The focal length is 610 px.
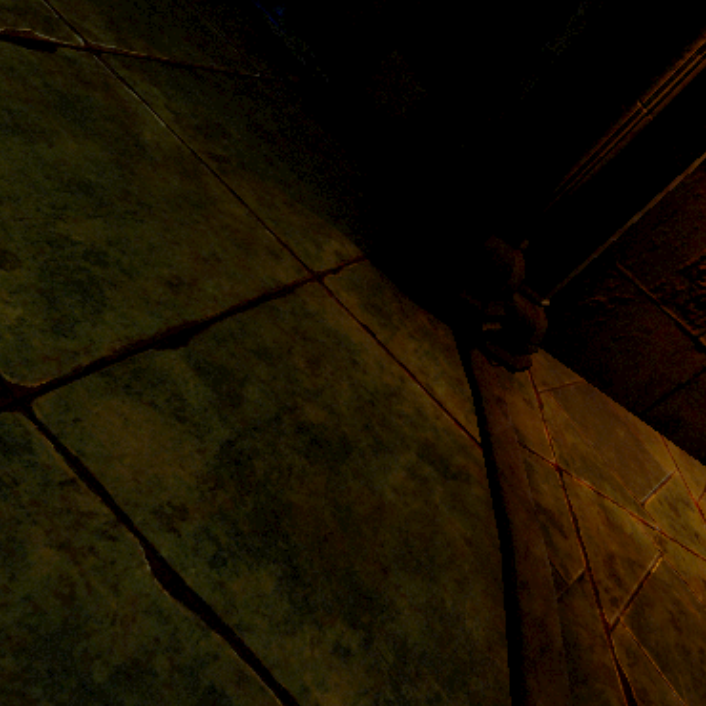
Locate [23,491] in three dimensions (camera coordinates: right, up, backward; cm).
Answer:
(-52, -22, -97)

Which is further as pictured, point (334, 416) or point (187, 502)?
point (334, 416)

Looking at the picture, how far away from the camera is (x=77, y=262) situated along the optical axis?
54.5 inches

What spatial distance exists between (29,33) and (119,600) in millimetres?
1824

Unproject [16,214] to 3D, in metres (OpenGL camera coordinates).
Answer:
(-0.75, 0.31, -1.37)

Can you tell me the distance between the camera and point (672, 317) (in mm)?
3041

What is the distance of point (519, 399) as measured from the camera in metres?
2.58

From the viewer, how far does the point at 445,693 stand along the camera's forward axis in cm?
122

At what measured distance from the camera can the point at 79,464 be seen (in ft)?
3.48

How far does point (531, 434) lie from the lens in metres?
2.43

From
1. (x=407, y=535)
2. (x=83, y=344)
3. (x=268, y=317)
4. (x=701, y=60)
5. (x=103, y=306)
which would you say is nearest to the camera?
(x=83, y=344)

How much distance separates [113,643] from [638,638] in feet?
5.53

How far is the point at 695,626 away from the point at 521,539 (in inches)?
40.8

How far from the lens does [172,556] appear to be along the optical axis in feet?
3.46

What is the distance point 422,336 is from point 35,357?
4.56ft

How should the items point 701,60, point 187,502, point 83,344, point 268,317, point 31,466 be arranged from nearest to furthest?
point 31,466 < point 187,502 < point 83,344 < point 268,317 < point 701,60

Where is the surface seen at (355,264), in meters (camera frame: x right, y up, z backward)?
(0.01, 0.33, -2.30)

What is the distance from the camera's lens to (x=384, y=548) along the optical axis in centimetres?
139

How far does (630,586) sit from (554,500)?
0.38 m

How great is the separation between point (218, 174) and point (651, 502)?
7.55ft

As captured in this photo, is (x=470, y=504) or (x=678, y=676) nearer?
(x=470, y=504)

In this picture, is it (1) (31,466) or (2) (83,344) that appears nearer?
(1) (31,466)

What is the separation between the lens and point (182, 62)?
2555 mm
